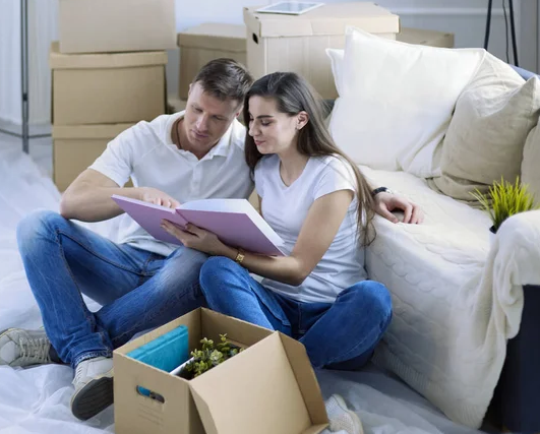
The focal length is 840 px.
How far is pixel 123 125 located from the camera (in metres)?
3.41

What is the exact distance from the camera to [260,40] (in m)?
2.77

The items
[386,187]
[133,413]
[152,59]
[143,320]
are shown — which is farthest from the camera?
[152,59]

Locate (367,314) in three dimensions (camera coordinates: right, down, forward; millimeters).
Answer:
(198, 198, 1702)

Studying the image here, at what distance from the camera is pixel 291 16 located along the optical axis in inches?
110

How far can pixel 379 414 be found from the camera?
68.4 inches

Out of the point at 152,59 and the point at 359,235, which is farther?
the point at 152,59

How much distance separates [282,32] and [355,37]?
1.01 feet

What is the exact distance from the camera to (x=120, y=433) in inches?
63.7

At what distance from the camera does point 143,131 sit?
2.03 meters

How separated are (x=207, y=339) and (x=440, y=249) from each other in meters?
0.53

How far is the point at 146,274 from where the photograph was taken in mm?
1973

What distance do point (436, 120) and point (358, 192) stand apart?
2.03 ft

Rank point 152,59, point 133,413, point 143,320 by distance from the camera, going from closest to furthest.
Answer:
1. point 133,413
2. point 143,320
3. point 152,59

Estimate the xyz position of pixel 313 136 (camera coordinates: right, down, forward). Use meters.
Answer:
(0.10, -0.18, 1.89)

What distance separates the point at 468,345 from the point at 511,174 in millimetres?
589

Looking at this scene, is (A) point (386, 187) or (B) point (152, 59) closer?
(A) point (386, 187)

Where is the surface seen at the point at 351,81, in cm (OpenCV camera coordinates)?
(24, -40, 250)

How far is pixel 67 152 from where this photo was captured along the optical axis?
3397 mm

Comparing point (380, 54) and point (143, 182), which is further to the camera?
point (380, 54)

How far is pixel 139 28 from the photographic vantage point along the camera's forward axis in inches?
132

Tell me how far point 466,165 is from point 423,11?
1.84 meters

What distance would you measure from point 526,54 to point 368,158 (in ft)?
5.31
